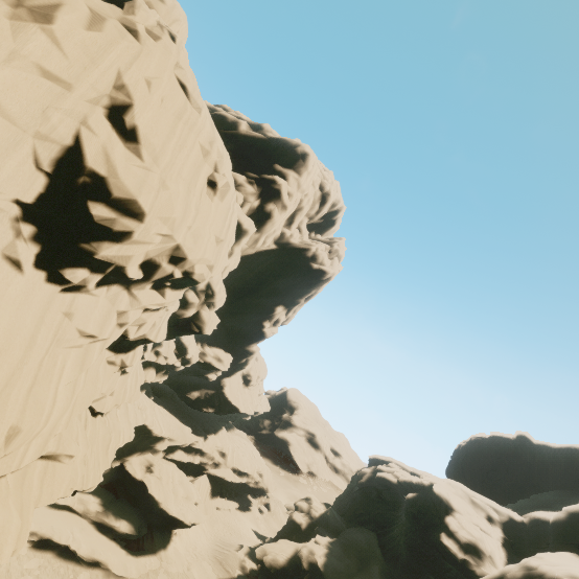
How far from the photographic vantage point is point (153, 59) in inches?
505

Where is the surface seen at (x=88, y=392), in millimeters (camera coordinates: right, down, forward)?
(-8008, 4086, 12807)

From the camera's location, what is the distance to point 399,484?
40984 millimetres

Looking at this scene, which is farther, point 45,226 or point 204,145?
point 204,145

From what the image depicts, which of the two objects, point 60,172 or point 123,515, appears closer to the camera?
point 60,172

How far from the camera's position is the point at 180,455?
41361 millimetres

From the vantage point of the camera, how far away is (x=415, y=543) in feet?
106

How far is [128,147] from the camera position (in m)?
12.2

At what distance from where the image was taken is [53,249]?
420 inches

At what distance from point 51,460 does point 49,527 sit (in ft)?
74.7

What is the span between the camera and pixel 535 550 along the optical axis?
3183 centimetres

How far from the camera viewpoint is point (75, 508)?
29.2 m

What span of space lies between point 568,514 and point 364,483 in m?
21.8

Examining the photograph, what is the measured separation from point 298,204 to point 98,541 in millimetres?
38119

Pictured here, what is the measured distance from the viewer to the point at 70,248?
35.8 ft

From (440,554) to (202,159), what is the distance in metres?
38.7

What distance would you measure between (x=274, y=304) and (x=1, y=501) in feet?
128

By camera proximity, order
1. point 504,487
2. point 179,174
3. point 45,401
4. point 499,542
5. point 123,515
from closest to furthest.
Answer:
point 45,401 < point 179,174 < point 123,515 < point 499,542 < point 504,487

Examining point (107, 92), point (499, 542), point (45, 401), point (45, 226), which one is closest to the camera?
point (45, 401)

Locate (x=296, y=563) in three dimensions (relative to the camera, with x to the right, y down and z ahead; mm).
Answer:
(562, 26659, 31672)

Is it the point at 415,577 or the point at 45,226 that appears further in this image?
the point at 415,577

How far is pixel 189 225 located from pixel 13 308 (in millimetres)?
7228

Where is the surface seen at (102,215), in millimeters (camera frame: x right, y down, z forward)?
(-6338, -2479, 11133)
